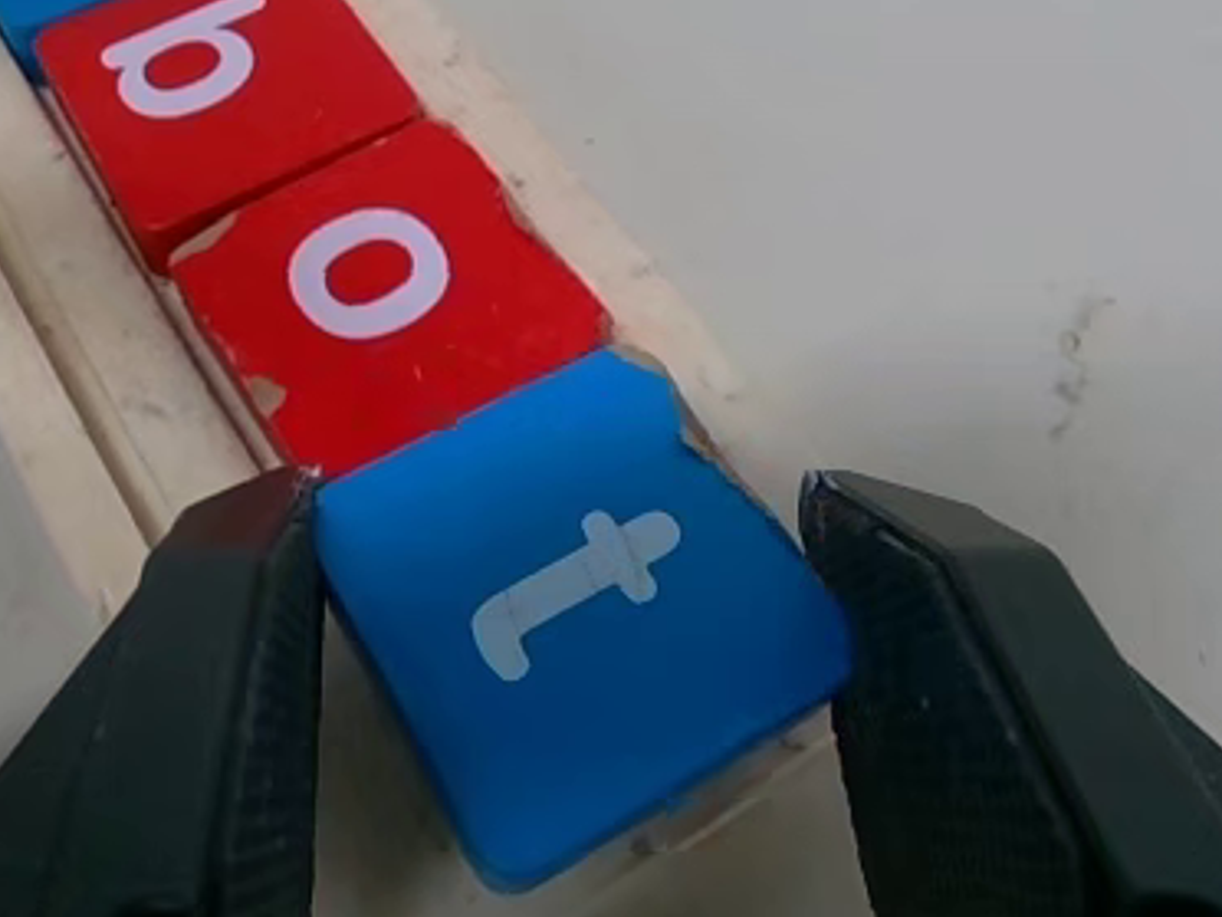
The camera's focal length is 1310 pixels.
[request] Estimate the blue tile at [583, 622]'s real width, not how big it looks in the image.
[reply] about 3.2 cm
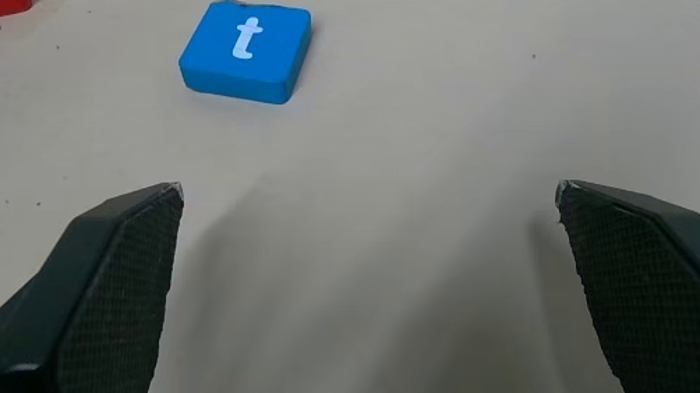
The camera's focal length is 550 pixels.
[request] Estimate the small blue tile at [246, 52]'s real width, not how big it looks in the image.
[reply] about 3.0 cm
